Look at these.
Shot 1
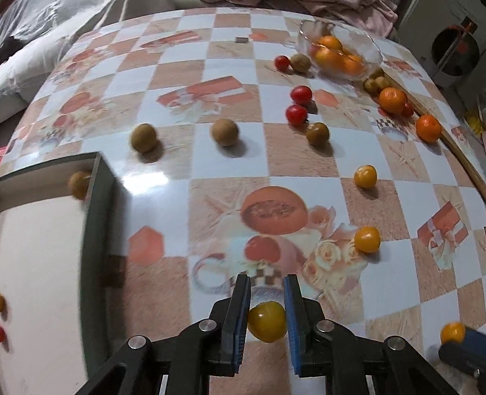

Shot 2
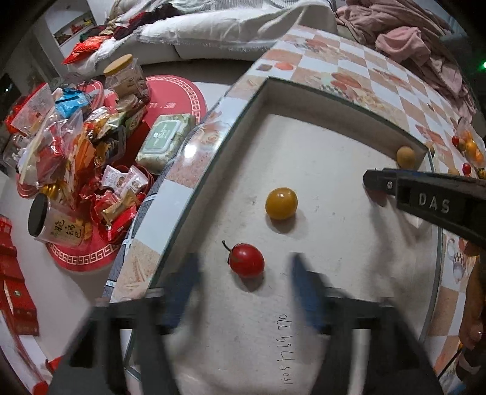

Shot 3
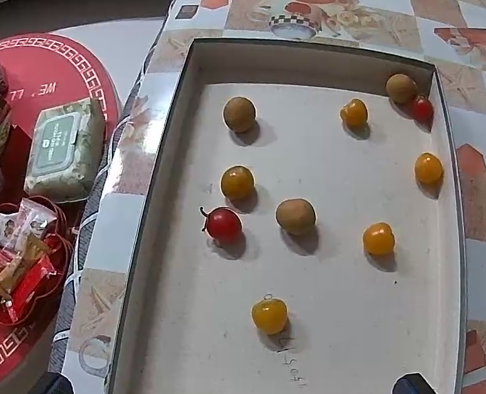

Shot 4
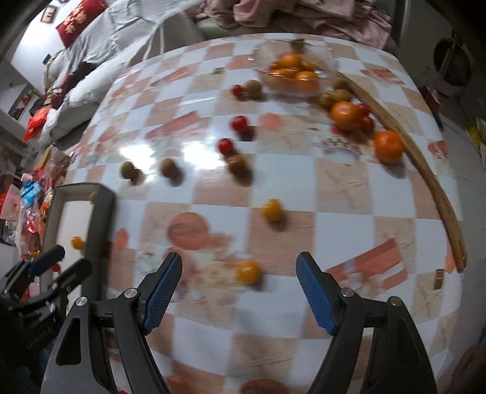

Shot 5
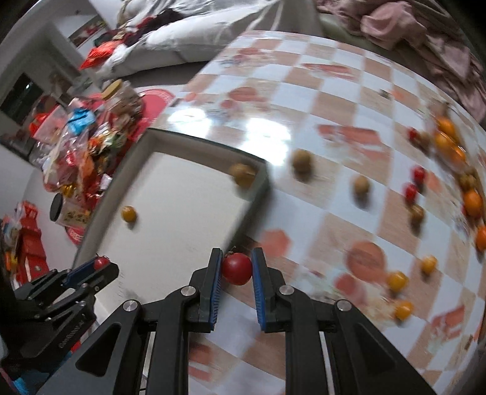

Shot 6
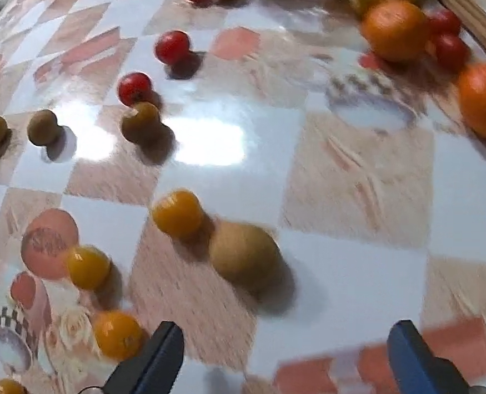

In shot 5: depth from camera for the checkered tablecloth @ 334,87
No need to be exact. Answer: It's roughly 10 inches from the lens.
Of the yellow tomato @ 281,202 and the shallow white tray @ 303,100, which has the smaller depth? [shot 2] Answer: The yellow tomato is the nearer one.
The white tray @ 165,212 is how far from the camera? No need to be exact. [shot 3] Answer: The depth is 11 inches.
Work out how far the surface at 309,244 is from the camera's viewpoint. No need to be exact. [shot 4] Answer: Its depth is about 7 inches.
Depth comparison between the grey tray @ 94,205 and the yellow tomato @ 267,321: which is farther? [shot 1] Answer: The grey tray is farther.
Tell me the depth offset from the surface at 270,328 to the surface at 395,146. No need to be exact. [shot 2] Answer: Around 2 inches, I think.
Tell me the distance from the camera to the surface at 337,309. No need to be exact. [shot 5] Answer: Its depth is about 2 inches.
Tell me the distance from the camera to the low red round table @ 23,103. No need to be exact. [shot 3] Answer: 25 inches.
